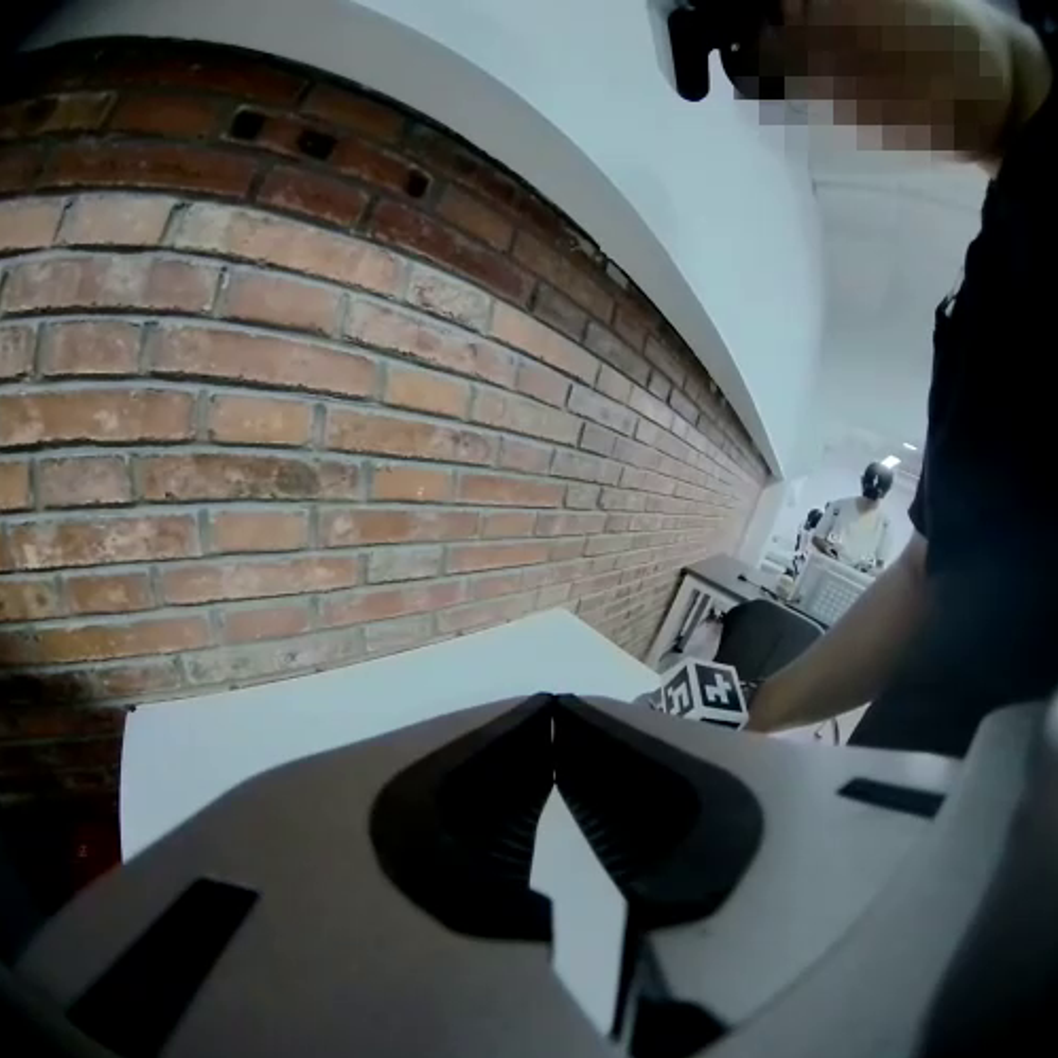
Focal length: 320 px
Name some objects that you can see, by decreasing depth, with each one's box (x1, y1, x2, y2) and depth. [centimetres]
- grey desk: [645, 556, 795, 668], 133.6 cm
- black chair: [715, 600, 825, 685], 111.3 cm

